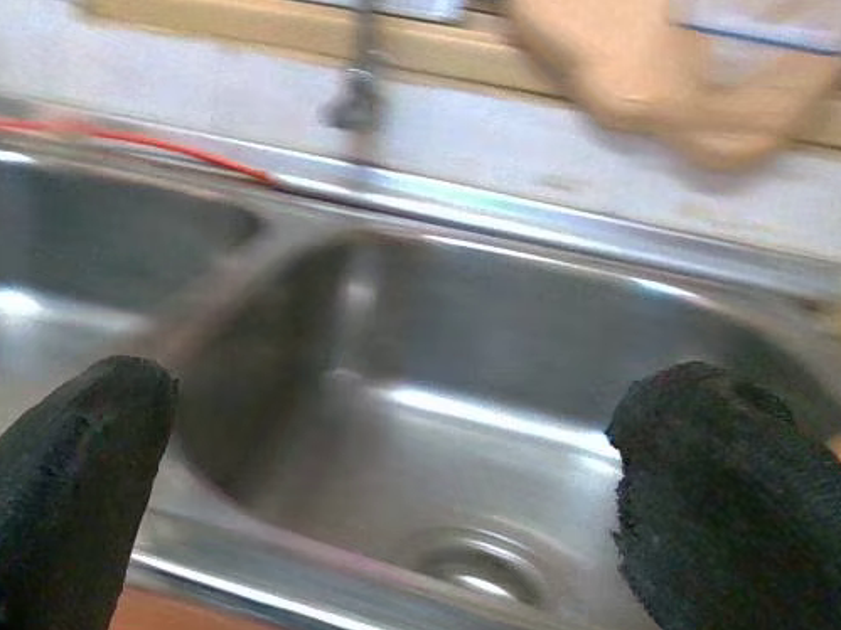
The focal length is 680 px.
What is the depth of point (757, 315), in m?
0.48
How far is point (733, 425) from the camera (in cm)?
7.7
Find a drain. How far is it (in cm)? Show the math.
Pixel: (477, 561)
Edge pixels: (418, 546), (544, 577)
Apparent span = sqrt((544 - 418)**2 + (577 - 546)**2) = 130 px
Real span ~ 8.4 cm
Depth = focal length * real span / apparent span = 680 * 8.4 / 130 = 43.9 cm
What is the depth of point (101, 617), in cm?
7.9
